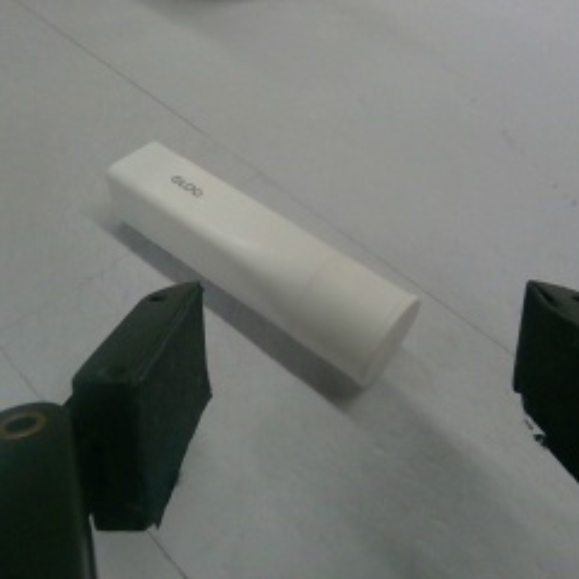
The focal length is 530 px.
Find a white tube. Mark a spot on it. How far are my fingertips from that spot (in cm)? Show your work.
Where the fingertips would meet: pixel (356, 319), depth ≈ 11.2 cm
White tube: pixel (343, 310), depth ≈ 11.8 cm
Ahead = object depth − fingertip depth = 11.8 − 11.2 = 0.6 cm
Right of the fingertips ≈ -0.2 cm
Down from the fingertips ≈ -0.2 cm
Distance = √(ahead² + right² + down²) = √(0.6² + (-0.2)² + (-0.2)²) = 0.7 cm
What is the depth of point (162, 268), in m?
0.148
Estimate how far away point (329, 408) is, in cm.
12.7
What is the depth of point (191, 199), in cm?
13.6
